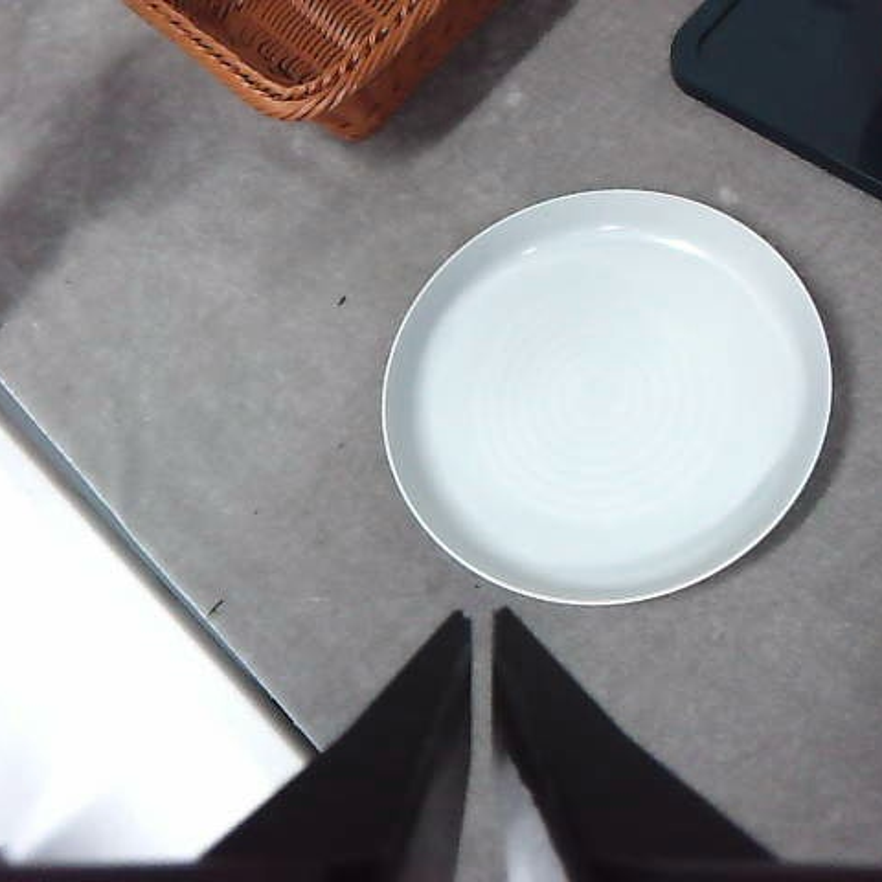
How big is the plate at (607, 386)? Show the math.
Real size: about 18.5 cm
Opposite edges: (383, 397), (829, 397)
Size in the image = 829 - 383 = 446 px
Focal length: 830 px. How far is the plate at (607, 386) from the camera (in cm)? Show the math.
Distance = focal length * real size / size in the image = 830 * 18.5 / 446 = 34.4 cm
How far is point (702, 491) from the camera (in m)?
0.335
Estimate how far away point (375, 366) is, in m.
0.398
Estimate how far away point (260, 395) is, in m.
0.410
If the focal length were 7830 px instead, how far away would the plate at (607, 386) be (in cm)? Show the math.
Distance = focal length * real size / size in the image = 7830 * 18.5 / 446 = 324.8 cm
